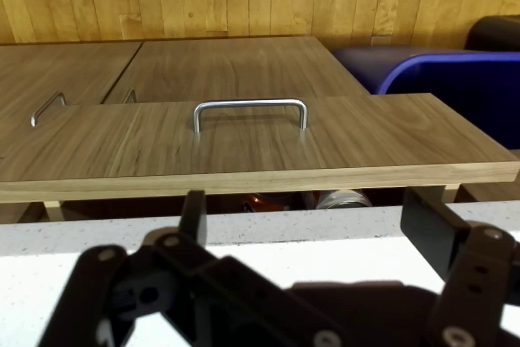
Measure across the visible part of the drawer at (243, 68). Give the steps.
True size ≈ 42.7 cm
Edge pixels: (123, 73), (341, 65)
Apparent size = sqrt((341 - 123)^2 + (73 - 65)^2) = 218 px
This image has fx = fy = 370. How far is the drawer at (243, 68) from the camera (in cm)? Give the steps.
Depth = focal length * true size / apparent size = 370 * 42.7 / 218 = 72.5 cm
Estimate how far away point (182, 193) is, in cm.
29.3
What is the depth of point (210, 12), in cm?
98.0
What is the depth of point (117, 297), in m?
0.098
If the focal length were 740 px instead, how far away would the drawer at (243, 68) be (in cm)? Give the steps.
Depth = focal length * true size / apparent size = 740 * 42.7 / 218 = 144.9 cm
